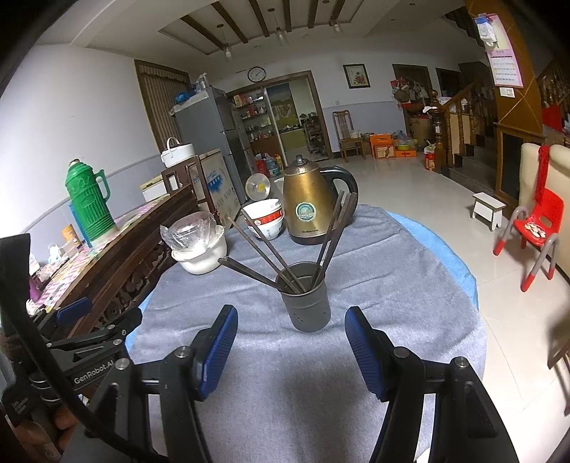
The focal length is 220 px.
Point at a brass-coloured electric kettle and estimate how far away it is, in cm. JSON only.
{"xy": [309, 190], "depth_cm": 54.0}
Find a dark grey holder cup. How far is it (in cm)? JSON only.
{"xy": [309, 309], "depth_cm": 33.7}
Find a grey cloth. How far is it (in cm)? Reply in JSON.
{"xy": [291, 398], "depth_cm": 27.4}
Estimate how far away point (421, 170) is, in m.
2.729
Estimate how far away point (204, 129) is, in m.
2.510
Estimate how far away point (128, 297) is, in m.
0.544
